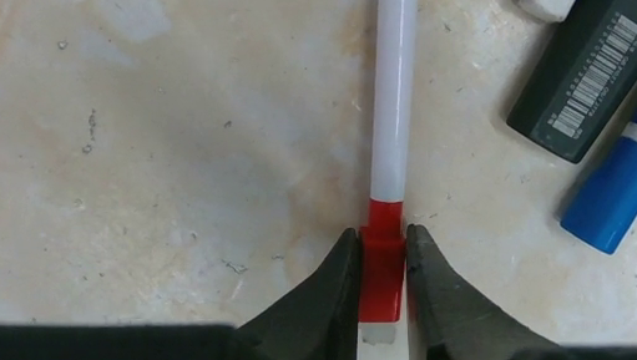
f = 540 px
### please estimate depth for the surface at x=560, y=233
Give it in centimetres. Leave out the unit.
15.4

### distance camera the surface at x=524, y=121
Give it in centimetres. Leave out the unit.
13.5

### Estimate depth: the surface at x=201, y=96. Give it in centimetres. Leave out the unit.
14.3

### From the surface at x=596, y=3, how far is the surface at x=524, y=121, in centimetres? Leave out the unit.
3.4

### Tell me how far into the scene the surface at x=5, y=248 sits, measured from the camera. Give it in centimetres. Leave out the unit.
15.3

